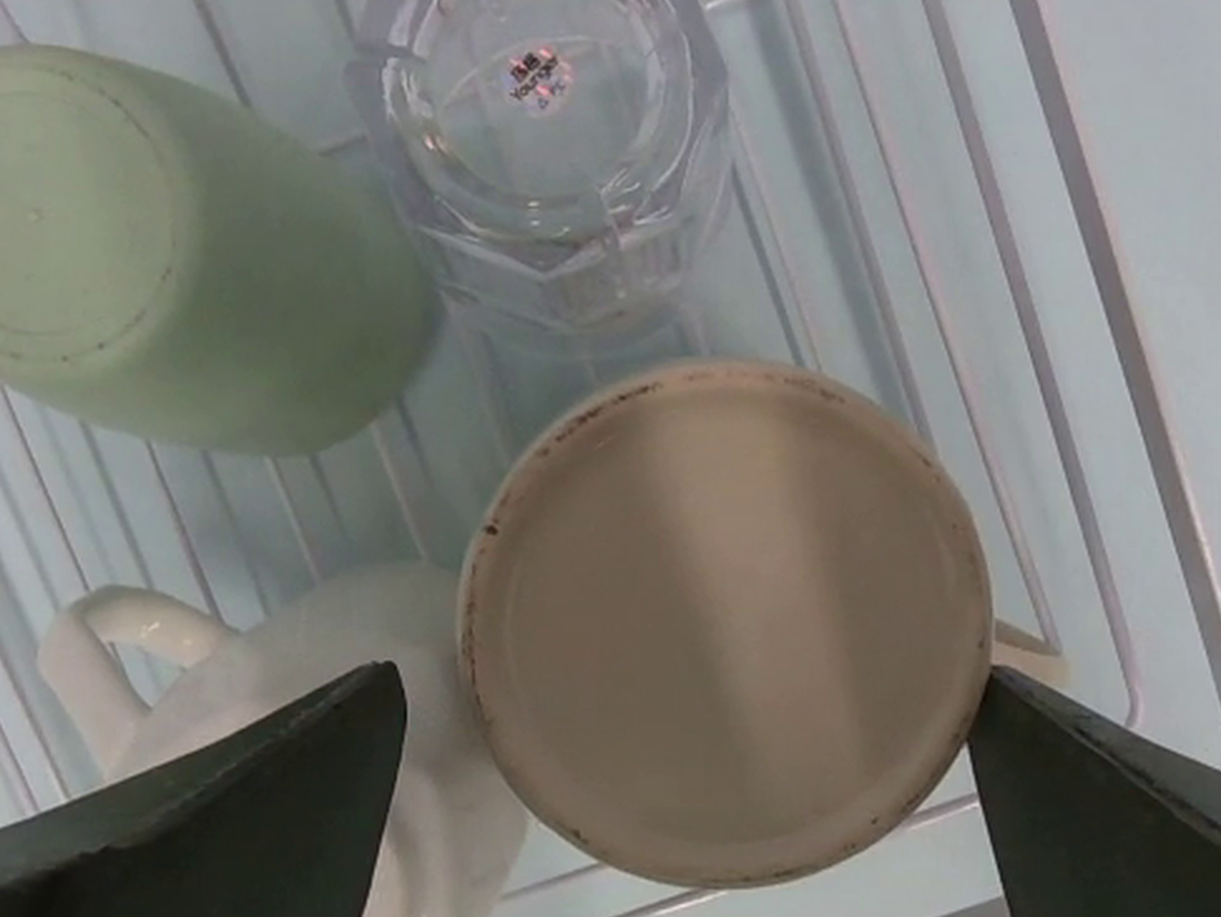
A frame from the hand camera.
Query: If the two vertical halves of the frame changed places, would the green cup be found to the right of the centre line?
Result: yes
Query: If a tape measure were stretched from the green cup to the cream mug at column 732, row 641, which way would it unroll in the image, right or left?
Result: right
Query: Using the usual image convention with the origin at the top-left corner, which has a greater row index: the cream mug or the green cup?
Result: the cream mug
